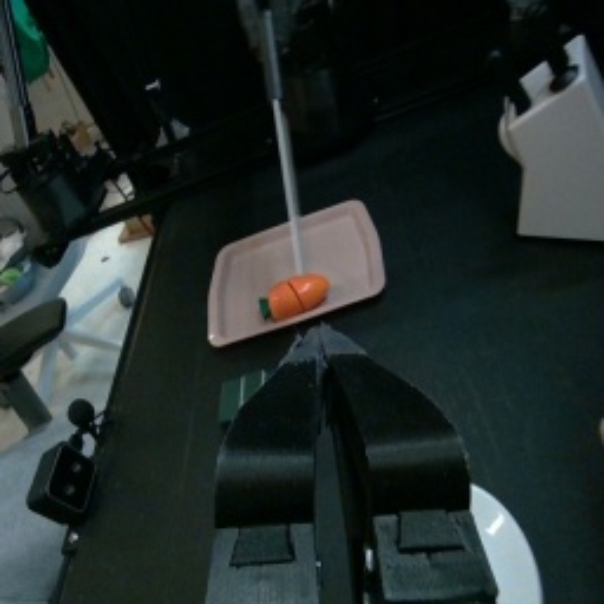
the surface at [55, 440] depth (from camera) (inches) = 27.6
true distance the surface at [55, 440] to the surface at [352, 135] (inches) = 27.3
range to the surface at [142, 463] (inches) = 15.7
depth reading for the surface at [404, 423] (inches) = 3.2
